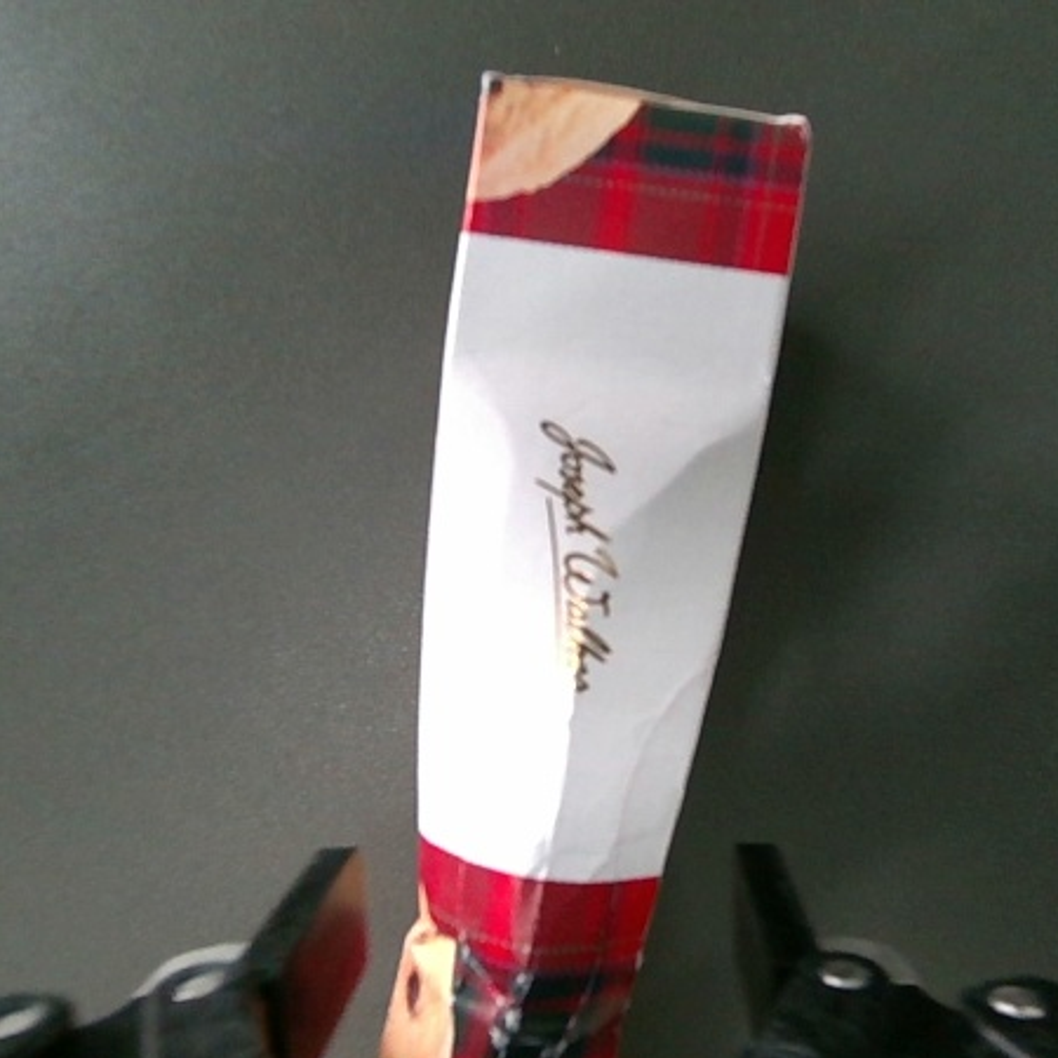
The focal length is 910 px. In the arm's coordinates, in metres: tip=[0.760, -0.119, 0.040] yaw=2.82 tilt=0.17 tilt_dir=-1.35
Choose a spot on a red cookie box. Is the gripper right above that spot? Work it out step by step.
Red cookie box: pixel (605, 567)
Going straight down, the gripper lands at: (538, 868)
Offset right in the picture ≈ 0.016 m
Offset up in the picture ≈ 0.055 m
Picture right, in the arm's axes = (cos(yaw), sin(yaw)) = (cos(2.82), sin(2.82)) = (-0.949, 0.316)
Picture up, in the arm's axes = (-sin(yaw), cos(yaw)) = (-0.316, -0.949)
Move = offset right * picture right + offset up * picture up = 0.016 * (-0.949, 0.316) + 0.055 * (-0.316, -0.949) = (-0.033, -0.047) m
Target = tip + move = (0.760, -0.119) + (-0.033, -0.047) = (0.727, -0.166) m
Length of the move = sqrt((-0.033)^2 + (-0.047)^2) = 0.057 m
Lined up (within 0.02 m)? 0.057 >= 0.02, so no
